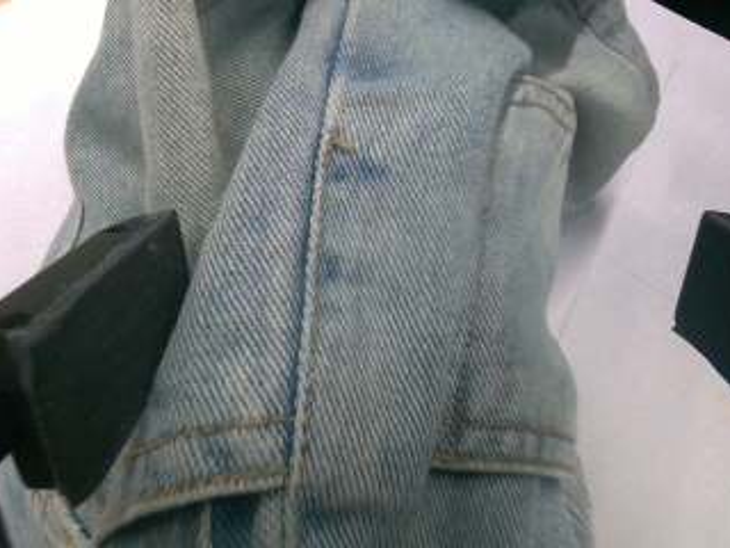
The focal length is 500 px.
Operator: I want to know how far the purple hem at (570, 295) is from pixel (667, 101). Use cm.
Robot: not in the image
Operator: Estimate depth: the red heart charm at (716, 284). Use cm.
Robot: red heart charm not visible
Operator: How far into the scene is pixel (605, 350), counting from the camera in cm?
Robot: 21
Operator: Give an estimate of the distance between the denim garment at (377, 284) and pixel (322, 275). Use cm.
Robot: 1
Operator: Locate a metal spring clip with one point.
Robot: not found
